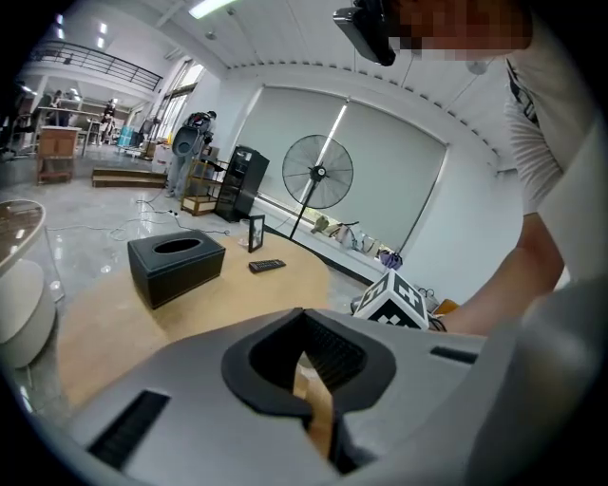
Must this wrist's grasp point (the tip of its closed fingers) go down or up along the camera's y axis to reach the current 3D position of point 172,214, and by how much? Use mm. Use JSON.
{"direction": "up", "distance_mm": 311}

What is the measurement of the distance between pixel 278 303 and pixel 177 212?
1.94m

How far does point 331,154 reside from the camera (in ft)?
4.56

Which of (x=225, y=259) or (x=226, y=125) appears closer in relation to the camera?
(x=225, y=259)

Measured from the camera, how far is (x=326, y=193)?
1509mm

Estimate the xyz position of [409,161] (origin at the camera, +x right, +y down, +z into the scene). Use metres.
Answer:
(1.589, -1.125, 1.688)

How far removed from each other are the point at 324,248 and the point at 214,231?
4.784 ft

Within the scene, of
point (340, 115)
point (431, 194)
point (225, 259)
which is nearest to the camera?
point (225, 259)

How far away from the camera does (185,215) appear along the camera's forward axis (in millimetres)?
1486

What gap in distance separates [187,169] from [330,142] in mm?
2059

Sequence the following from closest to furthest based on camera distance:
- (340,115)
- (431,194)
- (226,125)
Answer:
(431,194)
(340,115)
(226,125)

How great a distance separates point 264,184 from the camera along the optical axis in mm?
2368

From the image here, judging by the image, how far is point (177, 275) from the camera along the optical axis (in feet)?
0.74

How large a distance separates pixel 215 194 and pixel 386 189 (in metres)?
2.94

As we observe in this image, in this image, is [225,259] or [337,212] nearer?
[225,259]

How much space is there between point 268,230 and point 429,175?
105.34 inches

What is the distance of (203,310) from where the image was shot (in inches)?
10.05

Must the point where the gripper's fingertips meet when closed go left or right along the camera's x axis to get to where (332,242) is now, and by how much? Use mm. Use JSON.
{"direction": "right", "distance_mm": 413}

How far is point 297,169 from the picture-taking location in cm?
142.0

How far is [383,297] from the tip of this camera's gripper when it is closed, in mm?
78

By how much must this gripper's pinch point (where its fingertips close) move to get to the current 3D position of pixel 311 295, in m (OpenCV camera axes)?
(0.020, 0.150, 0.362)

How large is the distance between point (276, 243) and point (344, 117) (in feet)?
7.67

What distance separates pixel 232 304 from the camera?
31.0 centimetres

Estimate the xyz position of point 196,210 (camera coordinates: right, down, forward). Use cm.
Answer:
(-137.8, -34.8, 157.5)

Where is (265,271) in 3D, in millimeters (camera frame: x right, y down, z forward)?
(-134, 124, 492)

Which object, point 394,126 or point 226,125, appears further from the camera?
point 226,125

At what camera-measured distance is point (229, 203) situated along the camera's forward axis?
1.87m
